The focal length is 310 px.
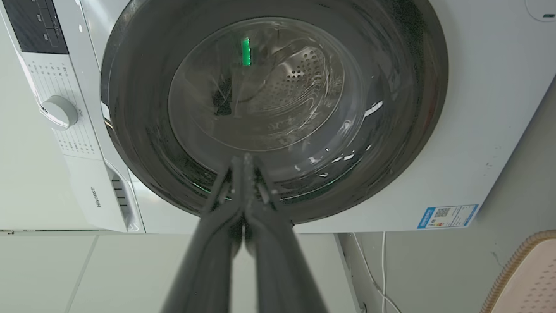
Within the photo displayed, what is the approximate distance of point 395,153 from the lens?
0.53 meters

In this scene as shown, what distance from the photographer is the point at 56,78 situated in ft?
1.46

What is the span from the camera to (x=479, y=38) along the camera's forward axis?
0.49m

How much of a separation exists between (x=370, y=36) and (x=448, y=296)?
765mm

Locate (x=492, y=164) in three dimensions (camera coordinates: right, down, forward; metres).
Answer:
(0.412, 0.014, 0.647)

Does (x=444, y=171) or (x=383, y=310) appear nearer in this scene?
(x=444, y=171)

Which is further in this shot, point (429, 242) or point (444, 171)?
point (429, 242)

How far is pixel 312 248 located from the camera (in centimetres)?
161.2

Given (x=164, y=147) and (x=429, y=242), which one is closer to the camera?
(x=164, y=147)

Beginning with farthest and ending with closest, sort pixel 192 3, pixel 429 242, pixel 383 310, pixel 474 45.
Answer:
pixel 383 310 > pixel 429 242 > pixel 474 45 > pixel 192 3

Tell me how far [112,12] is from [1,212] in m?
0.60

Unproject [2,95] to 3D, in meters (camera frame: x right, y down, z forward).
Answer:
(-0.496, -0.109, 0.492)

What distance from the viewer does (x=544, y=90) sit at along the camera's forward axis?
56.7 centimetres

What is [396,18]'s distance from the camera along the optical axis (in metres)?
0.40

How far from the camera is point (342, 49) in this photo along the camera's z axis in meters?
0.44

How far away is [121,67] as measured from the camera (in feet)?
1.25

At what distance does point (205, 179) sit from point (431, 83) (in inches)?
15.31

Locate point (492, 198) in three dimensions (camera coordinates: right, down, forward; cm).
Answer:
(45.2, 9.0, 71.3)

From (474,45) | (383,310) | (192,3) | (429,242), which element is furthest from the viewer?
(383,310)

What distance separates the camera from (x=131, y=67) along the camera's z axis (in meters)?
0.38

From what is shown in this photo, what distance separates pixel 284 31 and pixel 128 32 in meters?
0.20

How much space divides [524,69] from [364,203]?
34.5cm

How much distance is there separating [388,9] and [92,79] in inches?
16.88
